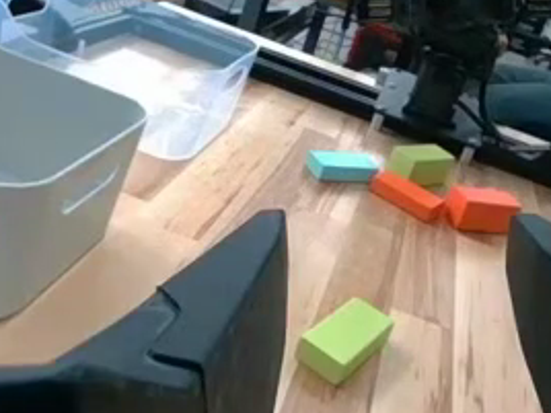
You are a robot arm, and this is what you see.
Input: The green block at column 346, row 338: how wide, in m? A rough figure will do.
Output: My estimate is 0.03 m.
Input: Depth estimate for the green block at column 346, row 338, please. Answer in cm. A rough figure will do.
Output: It's roughly 36 cm from the lens.
